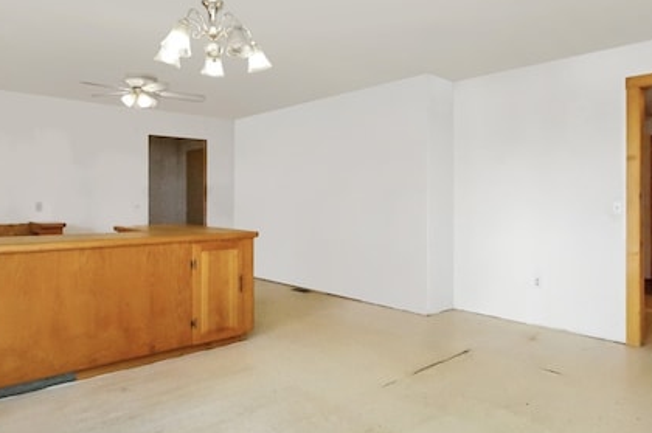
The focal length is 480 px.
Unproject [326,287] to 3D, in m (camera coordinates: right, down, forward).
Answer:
(0.03, 0.87, 5.89)

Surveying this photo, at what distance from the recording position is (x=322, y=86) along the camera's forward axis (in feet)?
17.4

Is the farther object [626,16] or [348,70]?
[348,70]

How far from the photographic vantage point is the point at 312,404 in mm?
2714

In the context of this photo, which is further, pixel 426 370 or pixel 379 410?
pixel 426 370

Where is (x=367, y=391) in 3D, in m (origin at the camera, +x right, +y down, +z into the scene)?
(0.25, 1.05, 2.86)

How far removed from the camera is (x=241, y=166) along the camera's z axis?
24.8ft

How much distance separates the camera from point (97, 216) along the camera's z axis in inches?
260

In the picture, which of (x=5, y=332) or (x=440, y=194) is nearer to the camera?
(x=5, y=332)

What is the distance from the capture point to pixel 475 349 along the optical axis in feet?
11.7

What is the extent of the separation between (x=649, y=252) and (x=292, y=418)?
636 centimetres

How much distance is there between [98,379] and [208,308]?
845 mm

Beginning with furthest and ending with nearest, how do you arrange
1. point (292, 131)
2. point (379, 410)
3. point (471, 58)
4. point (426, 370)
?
point (292, 131) > point (471, 58) > point (426, 370) > point (379, 410)

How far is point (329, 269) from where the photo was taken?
5.86 meters

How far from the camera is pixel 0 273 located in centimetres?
295

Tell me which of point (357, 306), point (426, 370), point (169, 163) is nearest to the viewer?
point (426, 370)

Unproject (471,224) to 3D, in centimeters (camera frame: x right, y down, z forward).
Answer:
(150, 8, 480)

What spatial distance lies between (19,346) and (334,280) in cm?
337

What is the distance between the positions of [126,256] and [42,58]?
7.82ft

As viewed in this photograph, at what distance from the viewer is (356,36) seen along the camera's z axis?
3637mm

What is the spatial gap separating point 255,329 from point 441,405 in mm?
2113

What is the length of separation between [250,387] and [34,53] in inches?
137

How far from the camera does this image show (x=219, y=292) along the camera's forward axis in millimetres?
3815
